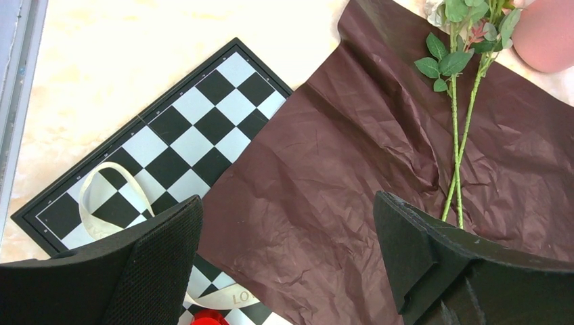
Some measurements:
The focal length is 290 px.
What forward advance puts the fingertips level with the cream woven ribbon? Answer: 0.9 cm
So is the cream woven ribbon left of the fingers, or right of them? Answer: left
